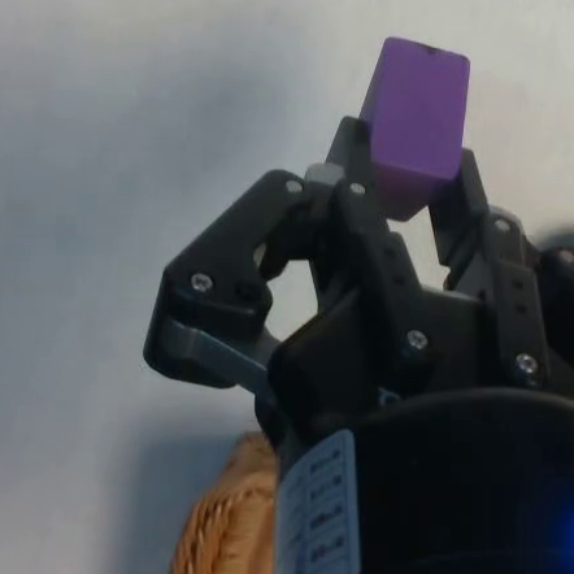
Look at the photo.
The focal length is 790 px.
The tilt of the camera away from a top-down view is 31°.
